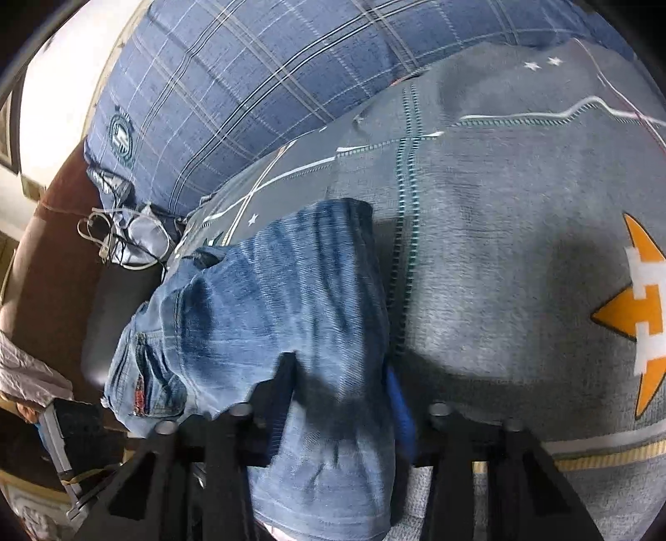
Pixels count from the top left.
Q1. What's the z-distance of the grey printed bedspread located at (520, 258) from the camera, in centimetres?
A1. 10.4

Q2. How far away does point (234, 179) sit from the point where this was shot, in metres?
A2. 0.423

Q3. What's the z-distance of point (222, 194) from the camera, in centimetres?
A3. 42.8

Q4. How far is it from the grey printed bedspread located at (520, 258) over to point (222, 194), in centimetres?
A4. 47.7

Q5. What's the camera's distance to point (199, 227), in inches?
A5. 16.8

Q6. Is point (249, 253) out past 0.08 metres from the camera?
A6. yes

